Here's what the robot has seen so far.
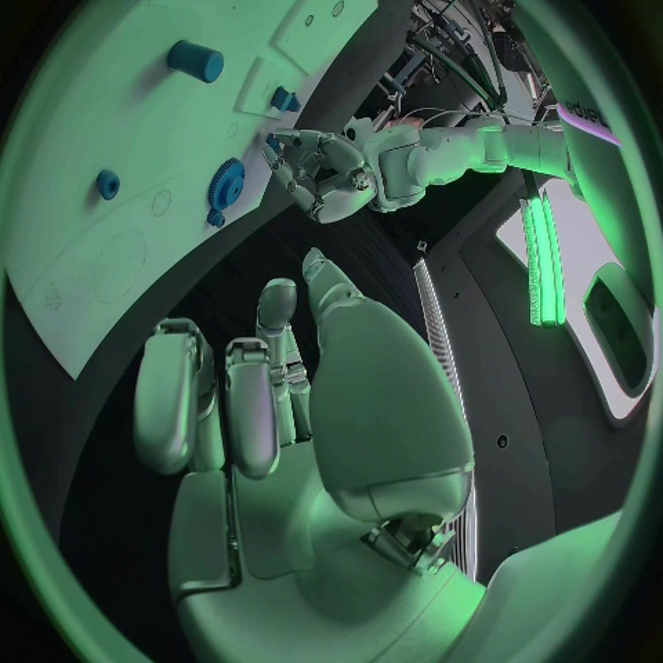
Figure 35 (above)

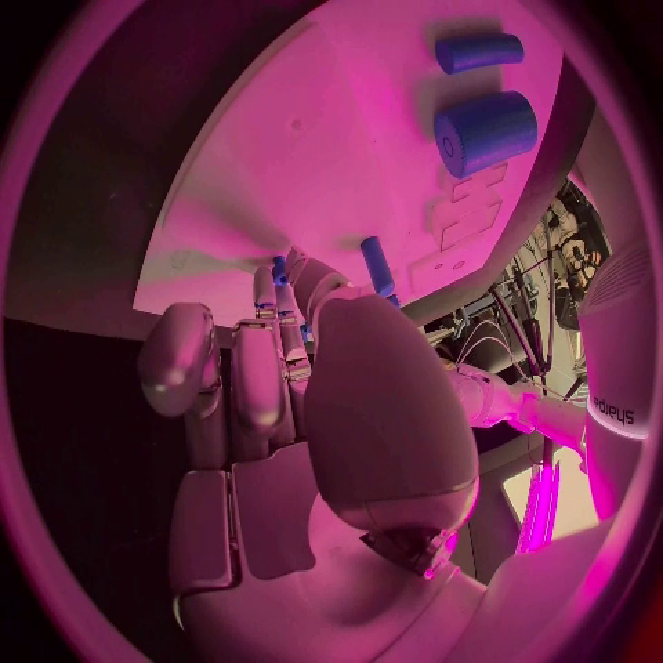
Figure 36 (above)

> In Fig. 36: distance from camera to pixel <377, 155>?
0.09 m.
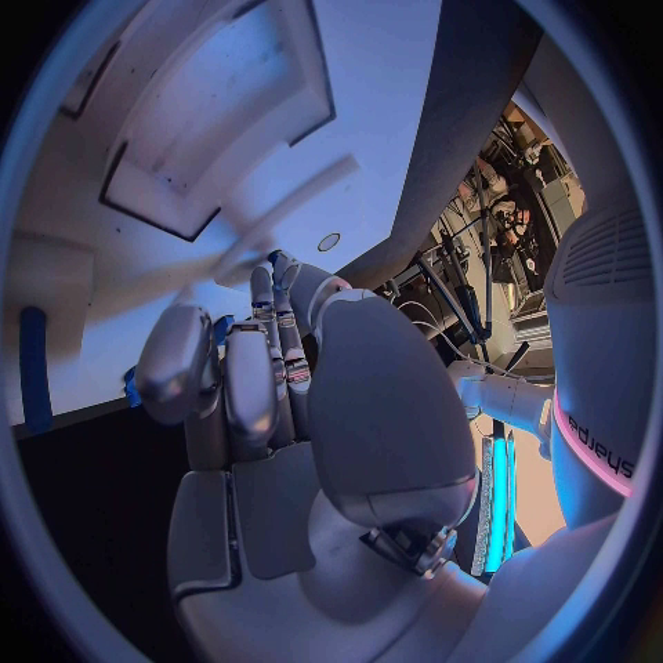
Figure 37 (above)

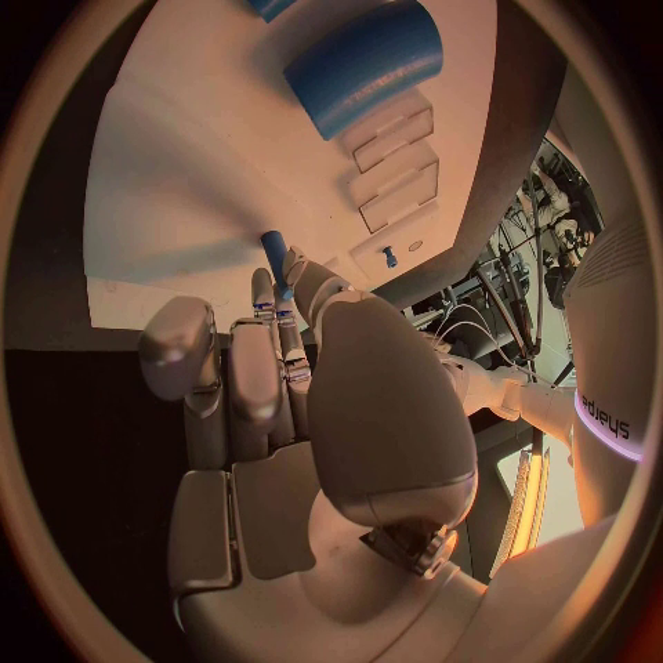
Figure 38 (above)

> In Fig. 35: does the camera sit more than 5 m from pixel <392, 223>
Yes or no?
No.
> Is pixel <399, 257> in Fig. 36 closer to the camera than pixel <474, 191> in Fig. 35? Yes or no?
Yes.
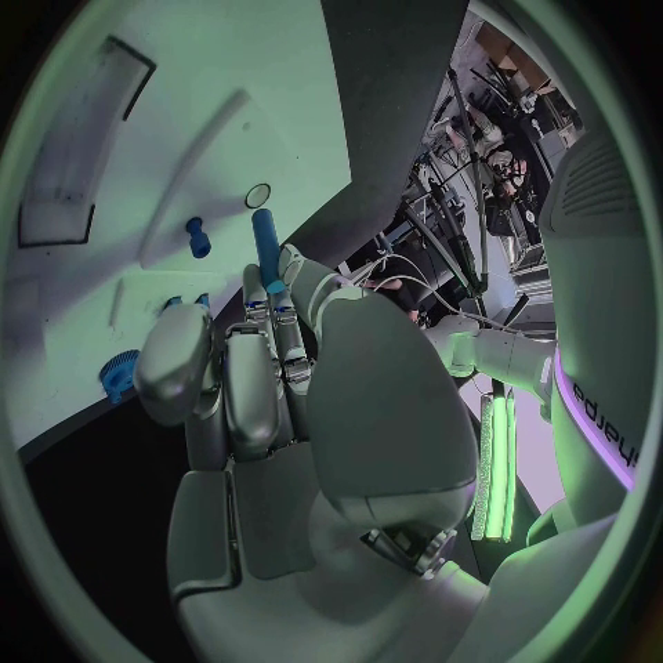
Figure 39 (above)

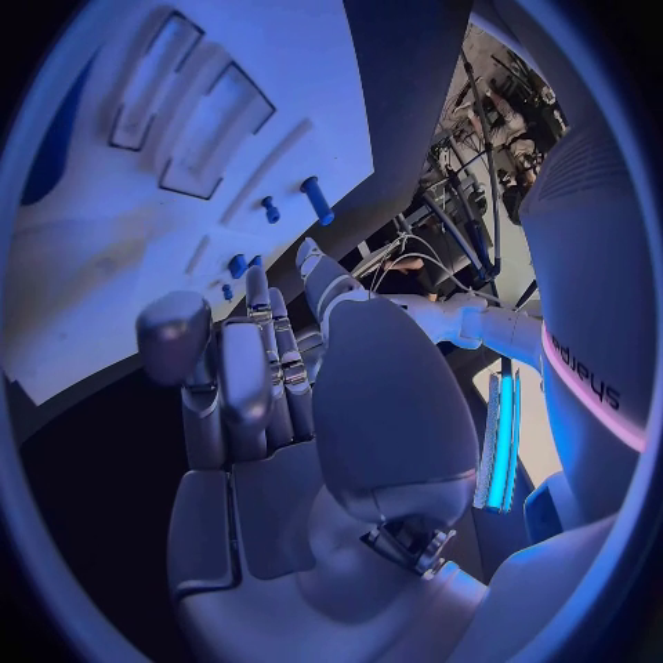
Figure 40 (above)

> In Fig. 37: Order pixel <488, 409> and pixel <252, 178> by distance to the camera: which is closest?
Pixel <252, 178>.
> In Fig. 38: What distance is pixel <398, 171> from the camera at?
0.11 m.
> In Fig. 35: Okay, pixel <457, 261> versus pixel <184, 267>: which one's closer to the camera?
Pixel <184, 267>.
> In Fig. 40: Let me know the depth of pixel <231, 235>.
0.18 m.
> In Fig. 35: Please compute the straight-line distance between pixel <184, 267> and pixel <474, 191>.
3.53 m.
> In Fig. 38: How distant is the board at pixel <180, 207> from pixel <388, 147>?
0.13 m.
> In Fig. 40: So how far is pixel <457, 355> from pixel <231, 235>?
3.25 m.
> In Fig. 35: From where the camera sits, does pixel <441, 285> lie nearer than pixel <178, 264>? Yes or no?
No.
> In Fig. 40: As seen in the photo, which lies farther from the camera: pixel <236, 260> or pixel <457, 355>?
Pixel <457, 355>.
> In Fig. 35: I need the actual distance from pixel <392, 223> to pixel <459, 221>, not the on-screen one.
1.13 m.
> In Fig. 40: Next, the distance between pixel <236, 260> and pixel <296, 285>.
0.38 m.
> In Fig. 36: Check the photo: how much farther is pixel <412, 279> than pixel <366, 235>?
0.10 m.
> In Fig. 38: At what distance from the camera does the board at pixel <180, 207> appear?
0.08 m.
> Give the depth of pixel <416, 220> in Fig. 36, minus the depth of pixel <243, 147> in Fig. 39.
0.07 m.
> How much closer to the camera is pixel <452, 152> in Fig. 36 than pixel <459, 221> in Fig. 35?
2.27 m.
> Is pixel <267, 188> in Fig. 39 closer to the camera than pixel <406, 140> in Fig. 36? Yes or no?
No.
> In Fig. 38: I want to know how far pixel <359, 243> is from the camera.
0.20 m.
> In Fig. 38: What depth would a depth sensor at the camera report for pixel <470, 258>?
0.41 m.
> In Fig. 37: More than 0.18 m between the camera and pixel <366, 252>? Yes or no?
Yes.
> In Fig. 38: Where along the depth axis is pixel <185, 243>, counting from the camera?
0.11 m.
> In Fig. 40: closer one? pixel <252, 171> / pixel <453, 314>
Pixel <252, 171>.
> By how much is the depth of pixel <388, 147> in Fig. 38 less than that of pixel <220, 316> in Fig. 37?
0.07 m.
